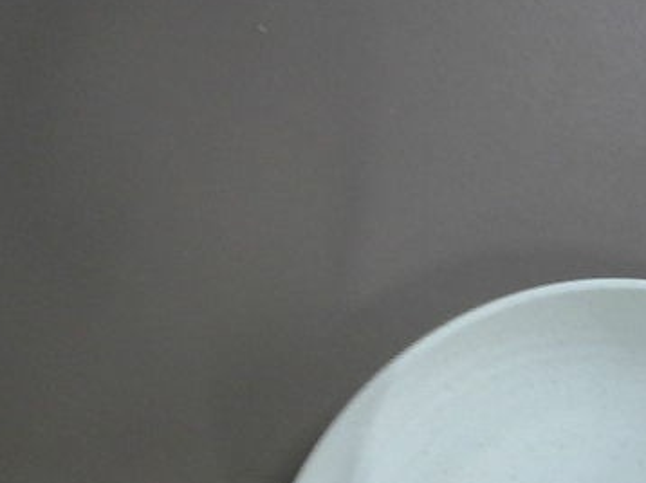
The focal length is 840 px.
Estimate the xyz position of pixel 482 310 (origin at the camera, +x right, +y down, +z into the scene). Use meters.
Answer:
(0.044, 0.019, 0.231)

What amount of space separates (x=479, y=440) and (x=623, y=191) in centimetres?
9.6

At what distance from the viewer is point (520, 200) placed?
0.875ft

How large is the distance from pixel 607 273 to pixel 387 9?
4.41 inches

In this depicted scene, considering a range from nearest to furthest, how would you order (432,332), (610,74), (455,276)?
1. (432,332)
2. (455,276)
3. (610,74)

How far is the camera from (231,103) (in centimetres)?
26.9

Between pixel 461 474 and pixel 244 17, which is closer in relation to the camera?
pixel 461 474

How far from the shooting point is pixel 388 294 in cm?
25.7

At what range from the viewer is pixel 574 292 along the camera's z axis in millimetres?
230

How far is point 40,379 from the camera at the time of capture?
0.802ft

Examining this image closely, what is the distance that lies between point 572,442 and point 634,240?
0.230 feet

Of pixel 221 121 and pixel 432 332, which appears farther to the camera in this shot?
pixel 221 121

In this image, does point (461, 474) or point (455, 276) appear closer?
point (461, 474)

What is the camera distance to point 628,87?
0.279 meters

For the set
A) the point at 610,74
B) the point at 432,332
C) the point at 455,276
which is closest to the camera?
the point at 432,332

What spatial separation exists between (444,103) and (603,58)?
5.8 centimetres

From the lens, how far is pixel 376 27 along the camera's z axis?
0.914 feet

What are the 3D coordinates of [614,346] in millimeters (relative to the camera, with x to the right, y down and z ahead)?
(84, 30, 236)

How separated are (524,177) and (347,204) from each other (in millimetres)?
58

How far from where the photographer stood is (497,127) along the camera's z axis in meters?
0.273

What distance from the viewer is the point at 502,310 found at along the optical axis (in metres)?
0.230

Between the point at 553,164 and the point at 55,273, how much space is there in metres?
0.158

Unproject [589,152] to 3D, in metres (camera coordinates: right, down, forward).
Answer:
(0.087, -0.029, 0.272)
